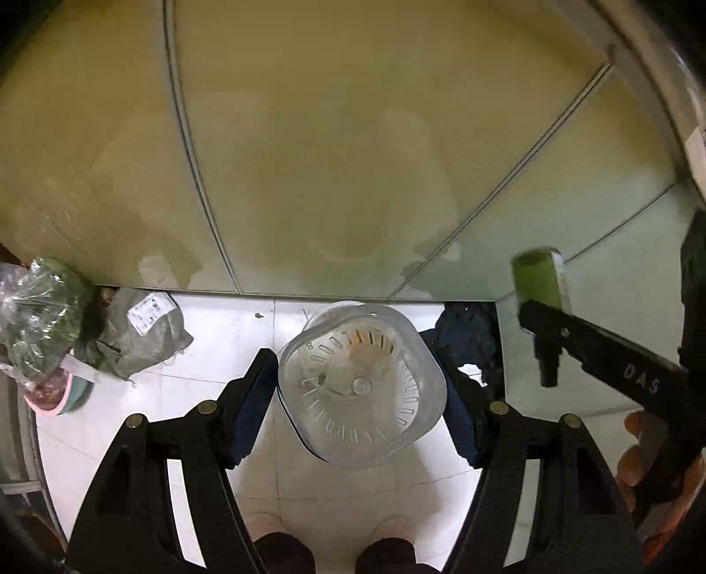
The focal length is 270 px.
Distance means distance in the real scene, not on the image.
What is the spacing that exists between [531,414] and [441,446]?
23.7cm

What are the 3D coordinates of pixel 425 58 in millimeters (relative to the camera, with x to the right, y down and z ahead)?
(50, -156, 134)

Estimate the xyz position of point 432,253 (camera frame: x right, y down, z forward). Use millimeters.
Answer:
(128, -51, 421)

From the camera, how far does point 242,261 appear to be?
16.90 inches

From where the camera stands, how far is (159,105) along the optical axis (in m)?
0.143

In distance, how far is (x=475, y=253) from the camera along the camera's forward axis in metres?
0.420

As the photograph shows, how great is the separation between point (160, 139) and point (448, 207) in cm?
32.5

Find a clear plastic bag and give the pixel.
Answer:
(39, 309)

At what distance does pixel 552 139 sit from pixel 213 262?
51.2cm

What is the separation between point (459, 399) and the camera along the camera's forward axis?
80 millimetres

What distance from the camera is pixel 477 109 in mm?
172

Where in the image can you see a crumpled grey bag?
[141, 331]

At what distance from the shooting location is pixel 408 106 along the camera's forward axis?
0.580 ft

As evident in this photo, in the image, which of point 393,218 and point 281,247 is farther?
point 281,247

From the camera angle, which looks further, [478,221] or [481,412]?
[478,221]

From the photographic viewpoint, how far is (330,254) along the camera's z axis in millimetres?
420

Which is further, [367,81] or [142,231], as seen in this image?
[142,231]

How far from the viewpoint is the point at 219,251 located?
0.391m

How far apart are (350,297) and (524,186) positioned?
0.435m
